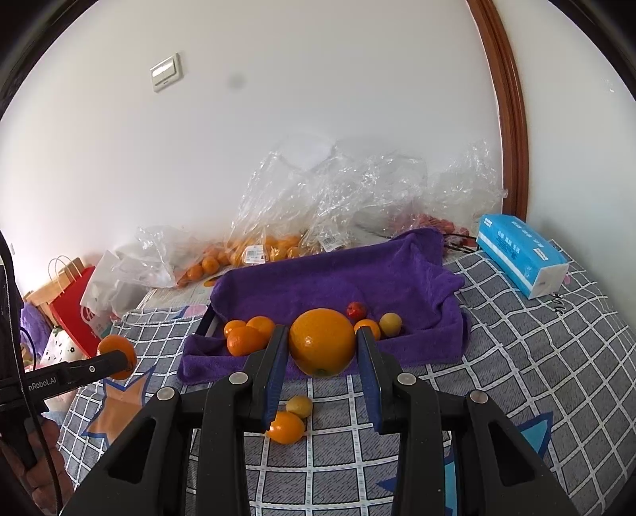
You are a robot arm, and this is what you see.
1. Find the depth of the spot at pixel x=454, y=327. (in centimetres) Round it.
22 centimetres.
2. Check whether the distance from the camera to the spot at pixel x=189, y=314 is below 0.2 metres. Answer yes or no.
No
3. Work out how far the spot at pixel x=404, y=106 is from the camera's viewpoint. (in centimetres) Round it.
Around 42 centimetres.
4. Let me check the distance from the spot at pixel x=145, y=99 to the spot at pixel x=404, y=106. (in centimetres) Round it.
Estimated: 63 centimetres.
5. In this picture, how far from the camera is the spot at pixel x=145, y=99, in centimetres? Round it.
About 38 centimetres from the camera.
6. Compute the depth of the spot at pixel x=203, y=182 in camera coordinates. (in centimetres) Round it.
Somewhere near 51 centimetres.
